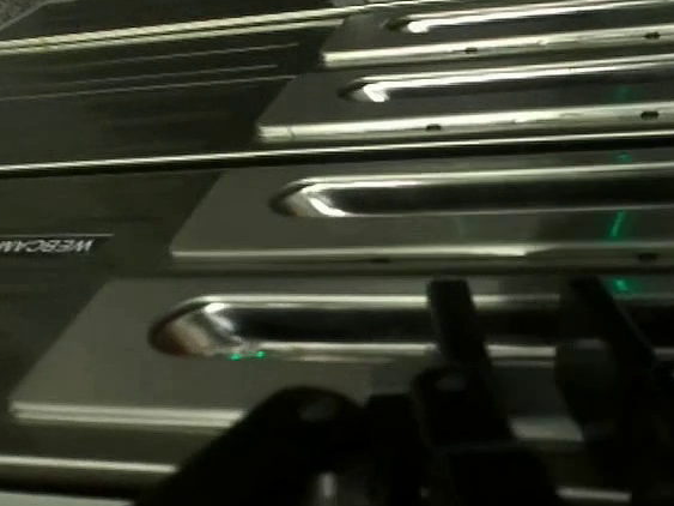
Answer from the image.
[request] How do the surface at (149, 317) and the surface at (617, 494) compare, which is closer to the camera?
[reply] That would be the surface at (617, 494).
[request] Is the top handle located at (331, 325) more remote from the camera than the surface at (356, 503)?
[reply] yes
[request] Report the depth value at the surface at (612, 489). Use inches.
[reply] That's 5.8 inches.
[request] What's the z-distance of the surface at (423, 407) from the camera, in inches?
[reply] Depth: 4.8 inches.
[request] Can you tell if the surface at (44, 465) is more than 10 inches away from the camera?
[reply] no
